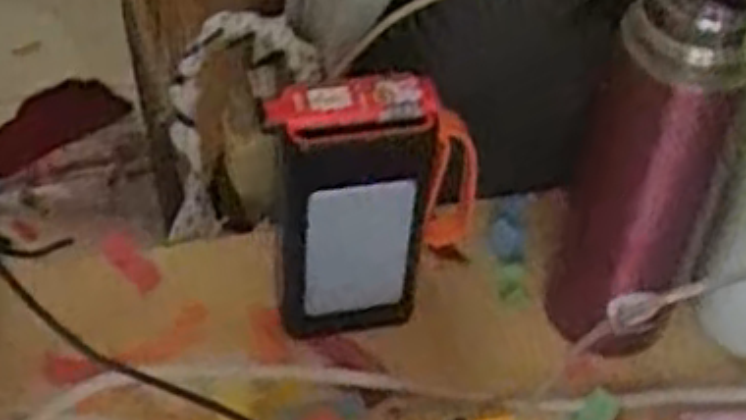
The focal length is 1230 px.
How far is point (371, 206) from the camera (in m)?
0.579
